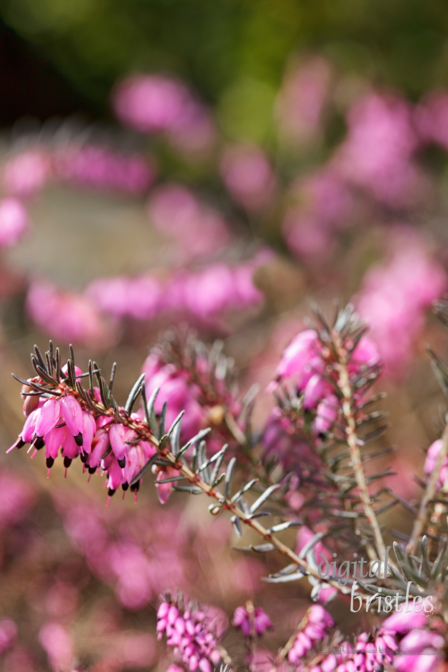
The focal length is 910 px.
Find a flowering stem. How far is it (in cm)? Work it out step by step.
Location: (355, 444)
Edge pixels: (334, 333), (383, 559)
Apparent size = sqrt((383 - 334)^2 + (559 - 333)^2) = 231 px
Real size: about 3.9 cm
Distance = focal length * real size / apparent size = 910 * 3.9 / 231 = 15.4 cm
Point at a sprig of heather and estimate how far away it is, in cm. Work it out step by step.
Location: (140, 450)
Edge pixels: (16, 377), (344, 587)
Apparent size = sqrt((344 - 16)^2 + (587 - 377)^2) = 389 px
Real size: about 5.9 cm
Distance = focal length * real size / apparent size = 910 * 5.9 / 389 = 13.8 cm
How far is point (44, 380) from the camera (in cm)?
13.4
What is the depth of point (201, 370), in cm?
16.9
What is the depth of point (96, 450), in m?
0.14
